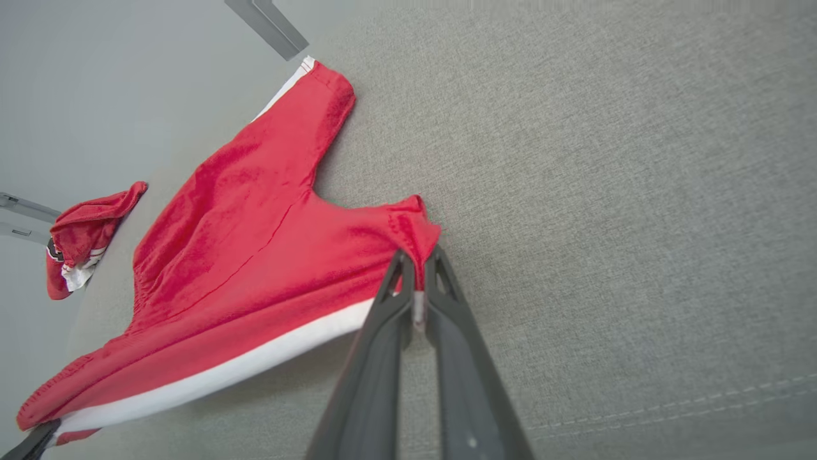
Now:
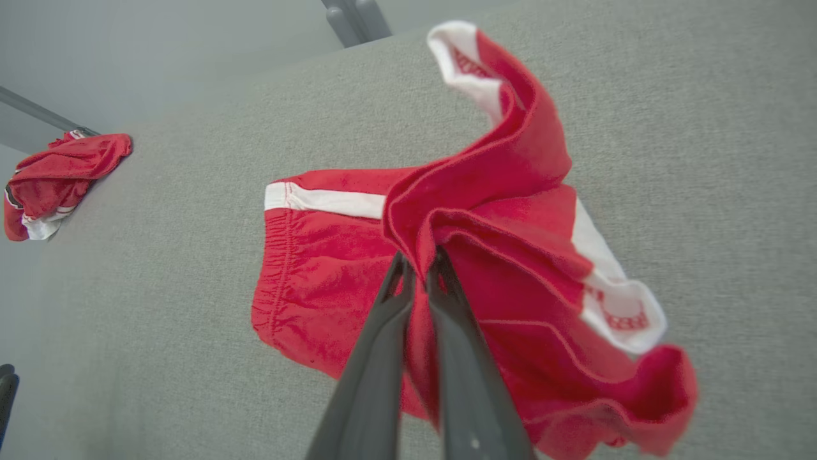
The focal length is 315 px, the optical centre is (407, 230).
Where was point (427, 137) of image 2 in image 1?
[351, 56]
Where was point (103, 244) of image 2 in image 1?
[130, 254]
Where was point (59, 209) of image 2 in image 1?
[92, 253]
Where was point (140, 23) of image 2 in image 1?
[145, 115]
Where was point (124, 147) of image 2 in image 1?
[140, 187]
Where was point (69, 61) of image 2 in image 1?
[91, 165]
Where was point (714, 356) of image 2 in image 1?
[563, 61]
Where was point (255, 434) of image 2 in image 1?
hidden
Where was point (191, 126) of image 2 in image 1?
[190, 146]
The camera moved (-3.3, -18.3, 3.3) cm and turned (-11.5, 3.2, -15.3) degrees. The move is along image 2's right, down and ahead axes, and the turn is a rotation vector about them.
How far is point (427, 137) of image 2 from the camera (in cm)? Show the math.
Same point in image 1: (351, 56)
Lens distortion: small
Corrected for the turn = (351, 56) rotated by (11.5, -3.2, 15.3) degrees = (388, -53)
Disparity in y = -53 − 137 = -190 px
Pixels from centre = -53 − 230 = -283 px
Depth = (focal length × move down − pixels from centre × move ahead) ÷ disparity = (315 × (-18.3) − (-283) × 3.3) ÷ (-190) = (-5764.5 − (-933.9)) ÷ (-190) = -4830.6 ÷ (-190) = 25.4 cm
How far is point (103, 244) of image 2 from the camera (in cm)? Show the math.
Same point in image 1: (130, 254)
Lens distortion: too large to triangulate
Depth ≈ 38.8 cm
